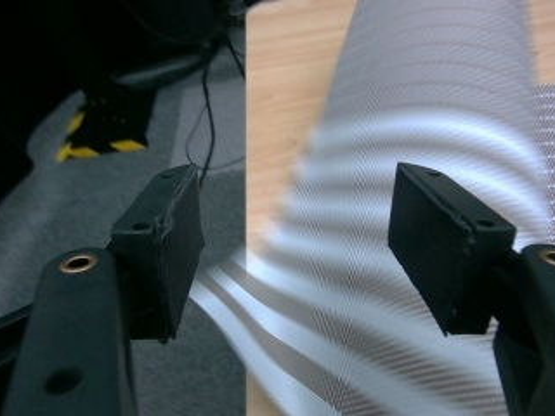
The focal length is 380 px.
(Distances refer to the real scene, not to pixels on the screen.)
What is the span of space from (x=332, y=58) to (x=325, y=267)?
0.767ft

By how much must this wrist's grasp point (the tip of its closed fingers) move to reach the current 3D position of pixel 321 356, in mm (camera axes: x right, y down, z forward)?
(20, 86, 98)

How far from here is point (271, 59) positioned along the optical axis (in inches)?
15.23

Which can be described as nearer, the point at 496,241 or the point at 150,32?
the point at 496,241

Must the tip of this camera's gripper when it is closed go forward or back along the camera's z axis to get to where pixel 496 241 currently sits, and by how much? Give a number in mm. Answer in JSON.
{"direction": "back", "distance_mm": 31}

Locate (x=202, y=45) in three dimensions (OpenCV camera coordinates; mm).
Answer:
(-279, -601, 1389)

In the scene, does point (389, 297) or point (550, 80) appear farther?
point (550, 80)

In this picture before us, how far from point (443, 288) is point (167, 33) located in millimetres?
1471

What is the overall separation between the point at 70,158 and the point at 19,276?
1.480 feet

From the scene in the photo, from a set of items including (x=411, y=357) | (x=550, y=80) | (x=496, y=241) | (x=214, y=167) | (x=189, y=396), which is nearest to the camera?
(x=496, y=241)

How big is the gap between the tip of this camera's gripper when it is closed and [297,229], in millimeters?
151

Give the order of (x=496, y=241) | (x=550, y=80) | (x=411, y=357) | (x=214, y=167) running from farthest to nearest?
(x=214, y=167), (x=550, y=80), (x=411, y=357), (x=496, y=241)

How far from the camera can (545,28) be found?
353 mm

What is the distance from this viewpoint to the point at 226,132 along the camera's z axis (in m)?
1.26

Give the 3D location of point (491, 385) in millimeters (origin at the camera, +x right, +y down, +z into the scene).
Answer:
(106, 88, 185)

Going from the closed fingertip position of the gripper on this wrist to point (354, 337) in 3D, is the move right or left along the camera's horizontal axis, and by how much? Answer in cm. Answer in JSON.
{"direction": "right", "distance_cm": 3.9}

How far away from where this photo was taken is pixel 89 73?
1229 mm

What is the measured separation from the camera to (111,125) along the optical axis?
1.31 metres

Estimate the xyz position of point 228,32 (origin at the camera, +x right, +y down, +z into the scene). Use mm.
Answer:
(-194, -692, 1475)

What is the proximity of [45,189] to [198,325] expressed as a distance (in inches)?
28.81

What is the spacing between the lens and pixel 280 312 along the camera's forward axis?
22.4 cm

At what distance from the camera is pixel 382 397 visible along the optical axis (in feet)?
0.62

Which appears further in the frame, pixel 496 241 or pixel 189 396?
pixel 189 396

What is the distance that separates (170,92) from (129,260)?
1493 millimetres

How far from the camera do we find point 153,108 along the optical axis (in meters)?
1.38

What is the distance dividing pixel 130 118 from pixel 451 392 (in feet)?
4.42

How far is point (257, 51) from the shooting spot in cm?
40.2
